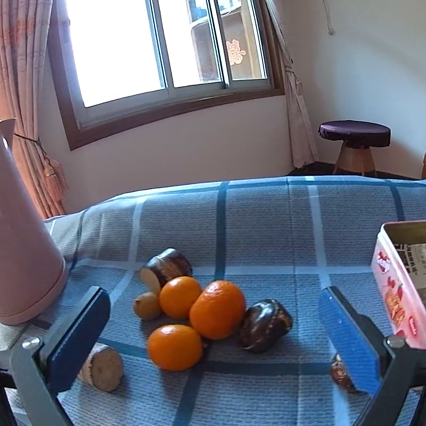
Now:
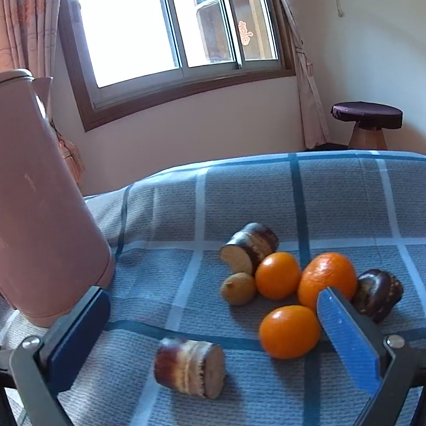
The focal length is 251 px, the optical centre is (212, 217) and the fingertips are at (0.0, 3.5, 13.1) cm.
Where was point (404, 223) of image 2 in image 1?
[332, 251]
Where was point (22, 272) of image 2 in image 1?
out of view
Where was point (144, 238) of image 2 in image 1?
[91, 256]
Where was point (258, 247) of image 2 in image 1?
[166, 270]
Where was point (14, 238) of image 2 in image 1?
out of view
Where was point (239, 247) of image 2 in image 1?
[151, 270]
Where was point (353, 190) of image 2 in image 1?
[276, 218]
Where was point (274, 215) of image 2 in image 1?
[196, 242]
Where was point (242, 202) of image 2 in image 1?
[170, 229]
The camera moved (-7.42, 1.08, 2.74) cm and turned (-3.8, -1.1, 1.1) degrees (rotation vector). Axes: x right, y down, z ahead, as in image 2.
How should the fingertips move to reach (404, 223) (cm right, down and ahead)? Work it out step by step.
Match in image 1: (332, 251)
Lens distortion: too large to triangulate
Depth ≈ 21.1 cm
Right of the camera ≈ 20.5 cm
Down from the camera ≈ 0.6 cm
Offset = (right, down, depth) − fingertips = (20.5, 0.6, 21.1) − (0.0, 3.5, 13.1) = (20.5, -2.9, 8.0) cm
Between the fingers? no
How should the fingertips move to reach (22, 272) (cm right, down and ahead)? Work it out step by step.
Match in image 1: out of view, so can't triangulate
Depth ≈ 17.0 cm
Right of the camera ≈ -16.7 cm
Down from the camera ≈ 4.9 cm
Offset = (right, down, depth) − fingertips = (-16.7, 4.9, 17.0) − (0.0, 3.5, 13.1) = (-16.7, 1.4, 3.9) cm
Between the fingers? no
